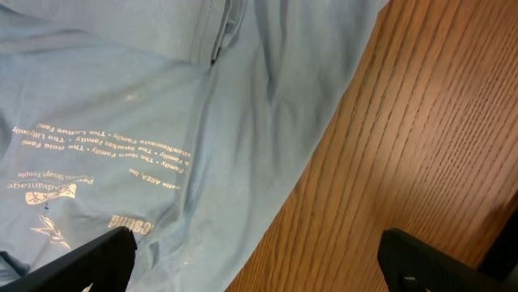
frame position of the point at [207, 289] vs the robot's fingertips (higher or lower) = lower
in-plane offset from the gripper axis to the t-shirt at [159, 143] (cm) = 8.9 to the left, 2.6 down
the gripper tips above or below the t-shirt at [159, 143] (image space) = below
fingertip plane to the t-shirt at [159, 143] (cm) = 14.3
